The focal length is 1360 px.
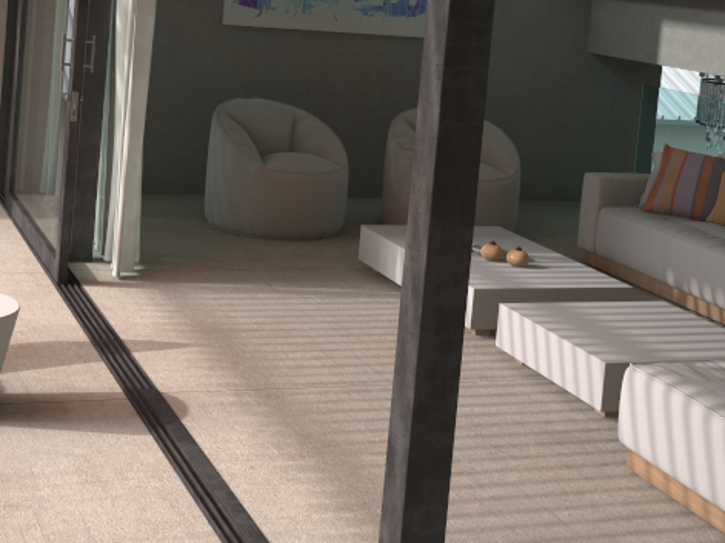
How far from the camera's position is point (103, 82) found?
7.28 meters

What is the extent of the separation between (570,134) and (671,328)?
4.76 m

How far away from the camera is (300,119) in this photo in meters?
9.08

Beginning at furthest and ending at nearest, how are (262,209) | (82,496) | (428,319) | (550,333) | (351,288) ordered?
(262,209), (351,288), (550,333), (82,496), (428,319)

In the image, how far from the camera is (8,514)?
4.34 m

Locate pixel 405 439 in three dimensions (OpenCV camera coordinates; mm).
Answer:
(104, 400, 3422)

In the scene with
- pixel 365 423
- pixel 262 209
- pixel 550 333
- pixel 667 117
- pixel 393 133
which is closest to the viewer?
pixel 365 423

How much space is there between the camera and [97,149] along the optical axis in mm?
7359

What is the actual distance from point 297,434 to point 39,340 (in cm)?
151

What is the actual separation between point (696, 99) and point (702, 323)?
14.0 feet

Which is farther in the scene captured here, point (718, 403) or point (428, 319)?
point (718, 403)

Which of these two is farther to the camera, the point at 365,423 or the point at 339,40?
the point at 339,40

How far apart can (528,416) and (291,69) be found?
4.75 meters

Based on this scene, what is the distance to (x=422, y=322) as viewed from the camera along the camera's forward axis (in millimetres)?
3341

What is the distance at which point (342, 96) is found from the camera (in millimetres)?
10002

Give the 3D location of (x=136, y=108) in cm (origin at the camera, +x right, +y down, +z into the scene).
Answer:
(-119, -85, 708)

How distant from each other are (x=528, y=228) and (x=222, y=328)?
370 cm

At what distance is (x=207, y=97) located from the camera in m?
9.62

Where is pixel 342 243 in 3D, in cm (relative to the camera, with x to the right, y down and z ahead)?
(-13, -17, 858)

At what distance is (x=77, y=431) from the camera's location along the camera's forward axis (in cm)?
508

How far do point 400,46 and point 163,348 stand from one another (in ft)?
15.1

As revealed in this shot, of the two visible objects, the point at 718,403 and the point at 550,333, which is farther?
the point at 550,333

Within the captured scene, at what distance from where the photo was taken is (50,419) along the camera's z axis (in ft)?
17.0
